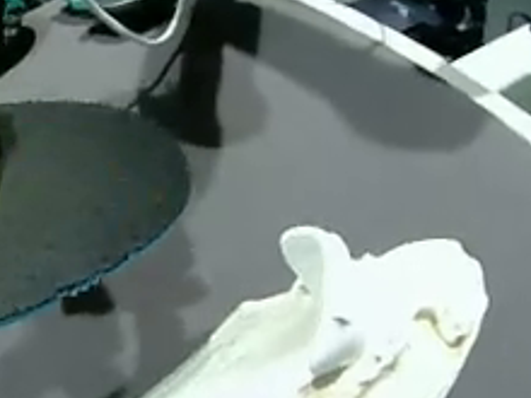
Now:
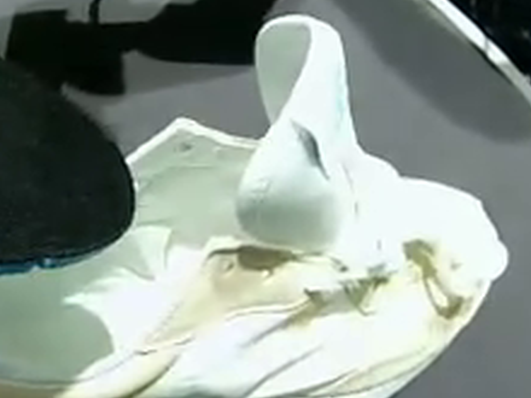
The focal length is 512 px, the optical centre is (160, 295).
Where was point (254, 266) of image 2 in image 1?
[324, 385]
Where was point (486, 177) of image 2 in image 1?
[456, 190]
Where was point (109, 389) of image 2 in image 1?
out of view
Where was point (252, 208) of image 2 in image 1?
[317, 365]
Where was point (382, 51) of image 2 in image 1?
[340, 110]
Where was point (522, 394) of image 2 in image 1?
out of view
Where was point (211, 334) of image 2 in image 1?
out of view
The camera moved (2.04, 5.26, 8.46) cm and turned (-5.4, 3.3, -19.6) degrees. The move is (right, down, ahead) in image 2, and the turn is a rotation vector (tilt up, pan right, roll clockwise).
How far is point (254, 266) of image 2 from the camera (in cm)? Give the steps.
Match in image 1: (324, 385)
Lens distortion: too large to triangulate
Depth by eye ≈ 16.4 cm
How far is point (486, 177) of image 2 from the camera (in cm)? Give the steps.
Match in image 1: (456, 190)
Lens distortion: too large to triangulate
Depth by eye ≈ 31.7 cm
